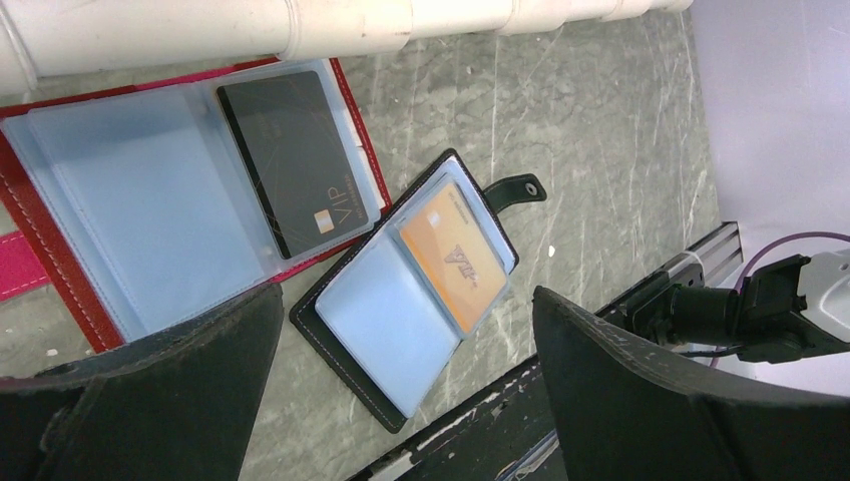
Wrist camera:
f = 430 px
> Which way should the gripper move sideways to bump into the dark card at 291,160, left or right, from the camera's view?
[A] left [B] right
[A] left
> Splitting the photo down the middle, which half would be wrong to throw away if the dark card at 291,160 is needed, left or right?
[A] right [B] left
[B] left
